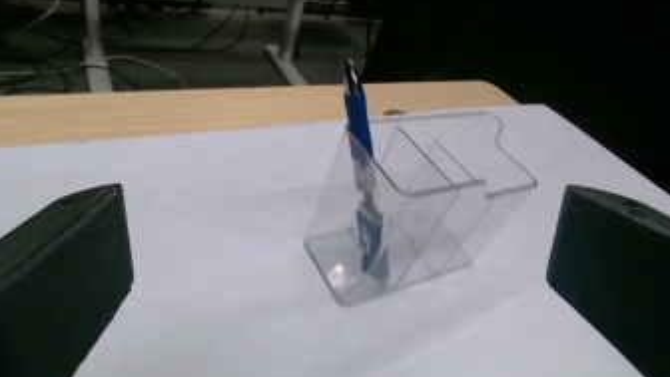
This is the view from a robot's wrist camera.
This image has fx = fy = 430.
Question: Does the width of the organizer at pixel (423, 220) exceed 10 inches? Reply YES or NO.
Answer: NO

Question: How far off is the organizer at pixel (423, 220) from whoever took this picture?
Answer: ~24.4 centimetres

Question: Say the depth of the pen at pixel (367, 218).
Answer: ~24.2 centimetres

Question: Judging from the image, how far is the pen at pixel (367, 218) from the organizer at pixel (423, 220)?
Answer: ~3.2 centimetres

